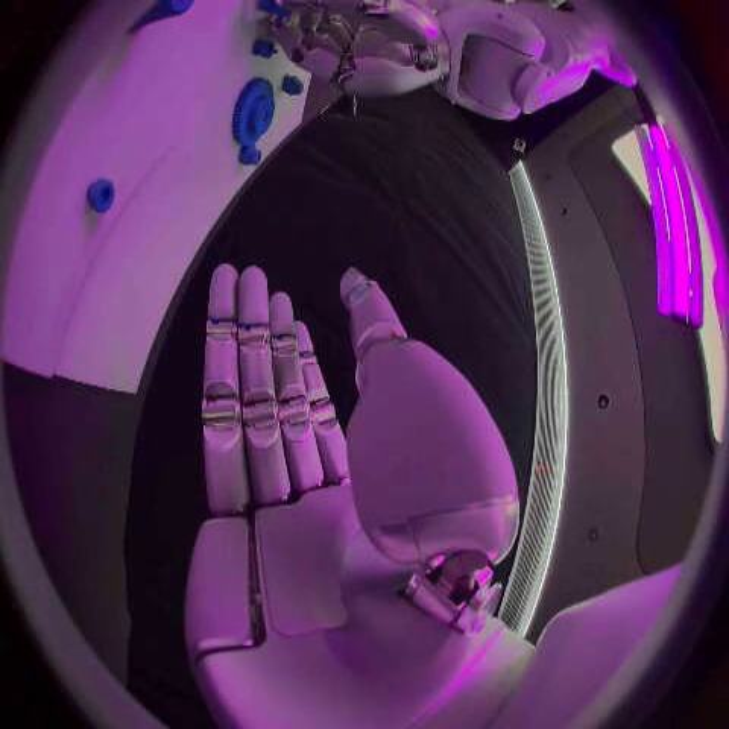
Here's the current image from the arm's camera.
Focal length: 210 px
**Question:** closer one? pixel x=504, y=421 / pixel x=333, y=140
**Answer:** Pixel x=333, y=140.

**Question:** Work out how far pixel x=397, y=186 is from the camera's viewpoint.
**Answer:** Approximately 77.5 cm.

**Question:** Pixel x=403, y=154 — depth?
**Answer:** Approximately 85.4 cm.

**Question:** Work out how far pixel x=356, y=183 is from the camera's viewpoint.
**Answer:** Approximately 67.8 cm.

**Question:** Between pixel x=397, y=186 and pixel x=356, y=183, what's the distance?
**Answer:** Approximately 21.8 cm.

